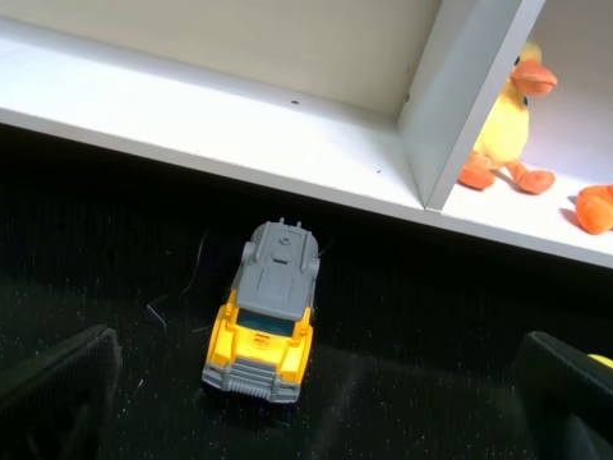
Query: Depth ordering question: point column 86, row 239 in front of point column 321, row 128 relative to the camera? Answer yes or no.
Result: Yes.
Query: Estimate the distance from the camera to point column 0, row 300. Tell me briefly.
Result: Close to 10.1 inches.
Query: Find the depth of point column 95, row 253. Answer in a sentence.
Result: The camera is 12.3 inches from point column 95, row 253.
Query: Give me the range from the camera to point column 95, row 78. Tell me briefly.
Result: Depth: 14.0 inches.
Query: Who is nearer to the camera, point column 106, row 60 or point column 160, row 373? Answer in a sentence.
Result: Point column 160, row 373 is in front.
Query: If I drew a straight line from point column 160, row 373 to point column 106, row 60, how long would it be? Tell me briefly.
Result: Approximately 12.4 inches.
